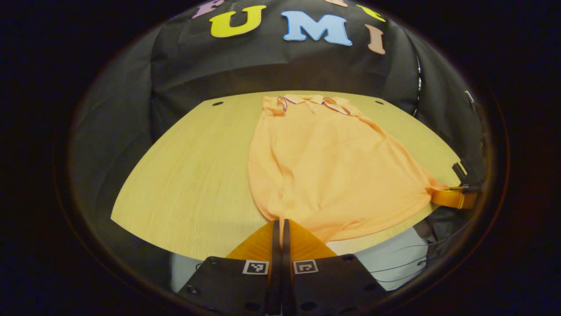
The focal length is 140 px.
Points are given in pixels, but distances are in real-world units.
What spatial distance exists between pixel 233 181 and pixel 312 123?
24.9 centimetres

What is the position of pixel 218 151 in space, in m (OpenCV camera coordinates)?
(-0.128, -0.023, 0.265)

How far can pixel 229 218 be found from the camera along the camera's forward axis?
156 mm

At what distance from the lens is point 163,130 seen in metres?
0.764

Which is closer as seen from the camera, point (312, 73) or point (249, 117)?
point (249, 117)

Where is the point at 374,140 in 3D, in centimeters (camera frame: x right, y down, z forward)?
(22.3, -5.8, 27.6)

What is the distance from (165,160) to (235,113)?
285 mm

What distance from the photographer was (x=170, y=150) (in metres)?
0.277

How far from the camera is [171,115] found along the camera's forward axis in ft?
2.296

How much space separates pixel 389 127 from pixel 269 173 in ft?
1.382

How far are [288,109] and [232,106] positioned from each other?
0.765 ft

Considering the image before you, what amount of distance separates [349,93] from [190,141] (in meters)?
0.840

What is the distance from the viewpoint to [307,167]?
8.72 inches

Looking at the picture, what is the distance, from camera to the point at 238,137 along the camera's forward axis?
303 millimetres

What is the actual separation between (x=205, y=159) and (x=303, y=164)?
0.185 m

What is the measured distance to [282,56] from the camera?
529 mm

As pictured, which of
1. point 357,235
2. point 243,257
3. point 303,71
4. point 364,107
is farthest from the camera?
point 303,71

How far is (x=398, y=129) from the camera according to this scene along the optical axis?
34.3 centimetres

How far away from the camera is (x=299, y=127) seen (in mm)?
328

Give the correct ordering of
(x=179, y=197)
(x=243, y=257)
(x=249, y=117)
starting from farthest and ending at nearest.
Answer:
(x=249, y=117)
(x=179, y=197)
(x=243, y=257)

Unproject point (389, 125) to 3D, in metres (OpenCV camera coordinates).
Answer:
(0.372, -0.139, 0.356)

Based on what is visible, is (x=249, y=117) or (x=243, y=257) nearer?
(x=243, y=257)

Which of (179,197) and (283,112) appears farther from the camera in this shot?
(283,112)
